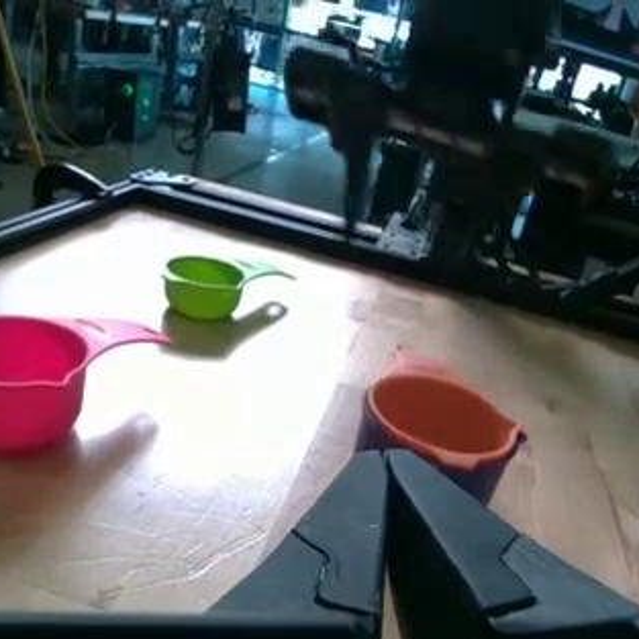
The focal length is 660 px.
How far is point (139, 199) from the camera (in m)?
0.80
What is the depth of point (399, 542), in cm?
9.0
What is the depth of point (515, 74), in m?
0.32
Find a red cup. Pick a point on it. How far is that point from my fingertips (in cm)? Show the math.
Where the fingertips would meet: pixel (383, 490), depth ≈ 11.0 cm
Red cup: pixel (5, 364), depth ≈ 36.1 cm
Ahead = object depth - fingertip depth = 36.1 - 11.0 = 25.1 cm
Right of the fingertips ≈ -18.4 cm
Down from the fingertips ≈ -2.5 cm
Total distance = √(ahead² + right² + down²) = √(25.1² + (-18.4)² + (-2.5)²) = 31.2 cm
